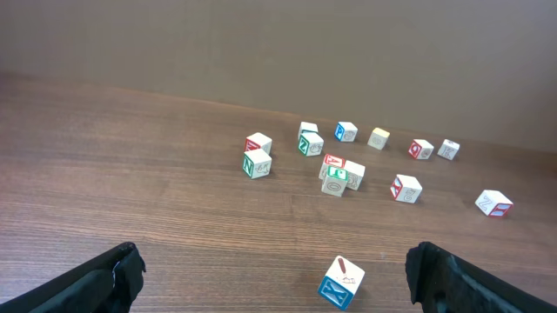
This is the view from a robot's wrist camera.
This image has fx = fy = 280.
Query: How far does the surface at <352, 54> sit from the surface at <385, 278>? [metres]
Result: ~0.432 m
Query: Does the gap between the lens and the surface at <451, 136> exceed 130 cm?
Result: no
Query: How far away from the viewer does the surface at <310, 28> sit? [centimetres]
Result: ~53.7 cm
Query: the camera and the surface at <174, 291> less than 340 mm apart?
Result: yes
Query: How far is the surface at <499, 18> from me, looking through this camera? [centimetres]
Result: ~54.9 cm
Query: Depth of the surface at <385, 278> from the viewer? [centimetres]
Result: ~30.4 cm
